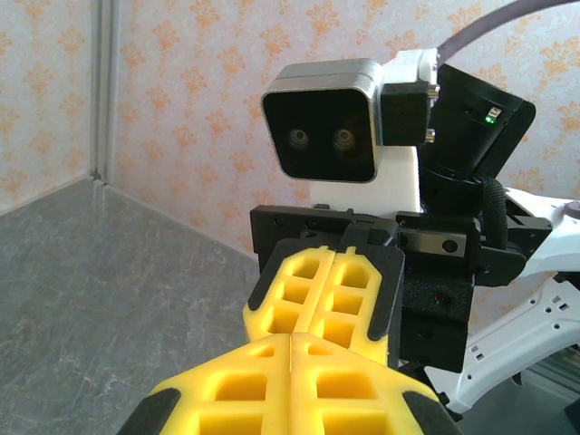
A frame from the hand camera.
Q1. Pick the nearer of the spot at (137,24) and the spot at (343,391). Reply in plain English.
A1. It looks like the spot at (343,391) is nearer.

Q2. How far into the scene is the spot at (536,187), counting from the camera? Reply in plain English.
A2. Roughly 62.0cm from the viewpoint.

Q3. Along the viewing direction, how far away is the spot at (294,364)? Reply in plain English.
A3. About 7.3cm from the camera.

